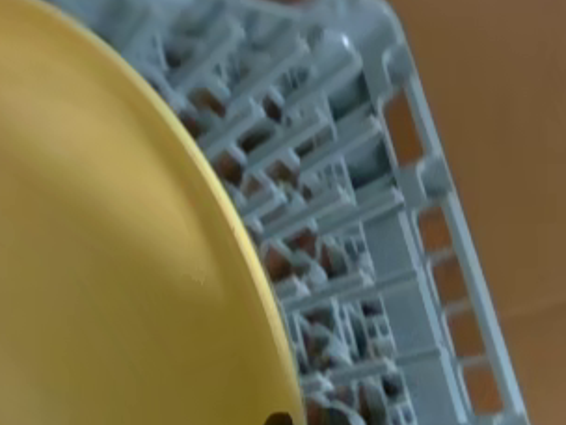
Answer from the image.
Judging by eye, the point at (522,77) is 56.5 cm from the camera.
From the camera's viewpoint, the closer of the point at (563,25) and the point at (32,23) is the point at (32,23).
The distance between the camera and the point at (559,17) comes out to 53.8 cm.
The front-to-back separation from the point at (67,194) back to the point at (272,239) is 29.4 cm.
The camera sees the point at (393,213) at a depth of 45.3 cm.
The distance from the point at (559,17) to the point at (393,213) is 25.2 cm.
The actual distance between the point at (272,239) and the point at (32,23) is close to 31.2 cm.
